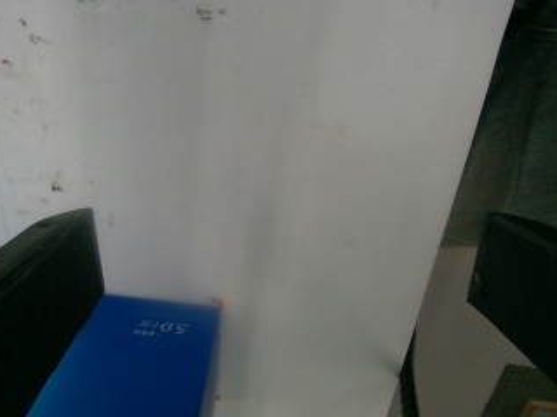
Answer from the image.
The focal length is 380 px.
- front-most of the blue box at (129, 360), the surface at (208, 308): the blue box at (129, 360)
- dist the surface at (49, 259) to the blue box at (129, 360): 0.177 metres
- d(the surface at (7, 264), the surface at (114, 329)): 0.199 metres
